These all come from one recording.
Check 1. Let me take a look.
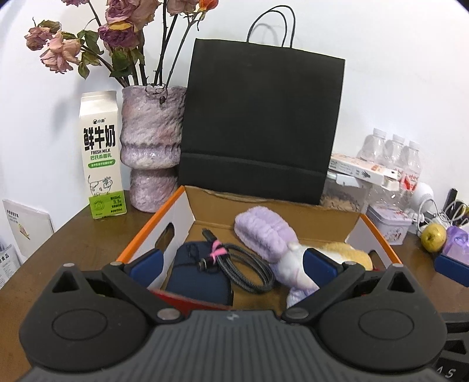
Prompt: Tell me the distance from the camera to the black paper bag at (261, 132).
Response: 340 millimeters

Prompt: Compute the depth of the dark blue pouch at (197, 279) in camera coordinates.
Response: 223 millimeters

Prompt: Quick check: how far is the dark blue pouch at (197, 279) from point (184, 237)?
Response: 128 millimeters

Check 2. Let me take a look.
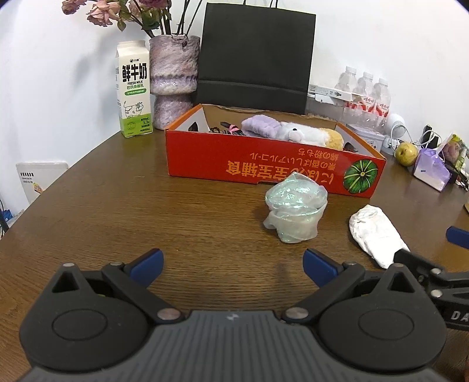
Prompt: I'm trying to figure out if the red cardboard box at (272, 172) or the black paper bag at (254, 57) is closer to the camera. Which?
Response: The red cardboard box

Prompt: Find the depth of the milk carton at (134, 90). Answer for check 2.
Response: 416 millimeters

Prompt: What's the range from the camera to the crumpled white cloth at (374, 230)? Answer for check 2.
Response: 219 millimeters

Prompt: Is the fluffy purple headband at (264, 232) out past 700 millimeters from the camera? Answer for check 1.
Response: No

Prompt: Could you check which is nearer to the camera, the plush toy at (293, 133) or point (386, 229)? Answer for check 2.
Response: Point (386, 229)

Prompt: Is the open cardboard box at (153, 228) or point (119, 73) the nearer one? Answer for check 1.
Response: The open cardboard box at (153, 228)

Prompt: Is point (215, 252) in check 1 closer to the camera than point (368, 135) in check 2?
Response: Yes

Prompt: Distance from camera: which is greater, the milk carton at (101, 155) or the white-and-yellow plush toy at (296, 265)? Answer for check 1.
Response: The milk carton

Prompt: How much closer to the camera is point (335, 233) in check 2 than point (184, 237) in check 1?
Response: 108 millimeters

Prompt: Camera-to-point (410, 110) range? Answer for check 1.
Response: 384 millimeters

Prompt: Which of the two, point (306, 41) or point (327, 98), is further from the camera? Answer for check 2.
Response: Point (327, 98)

